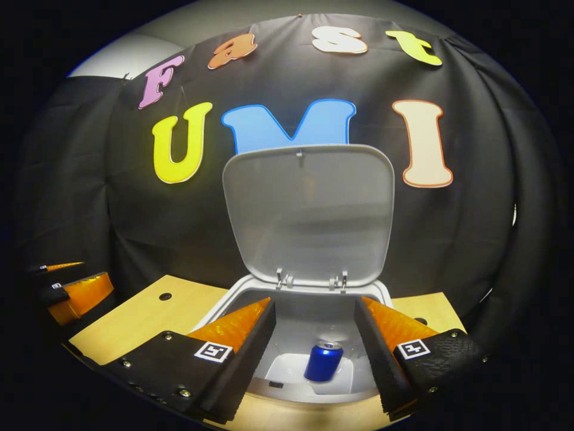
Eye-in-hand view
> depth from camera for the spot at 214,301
about 52cm
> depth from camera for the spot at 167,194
about 53cm
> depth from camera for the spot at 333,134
about 40cm
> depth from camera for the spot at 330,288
about 22cm
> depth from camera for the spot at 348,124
about 39cm
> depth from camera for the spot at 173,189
about 53cm
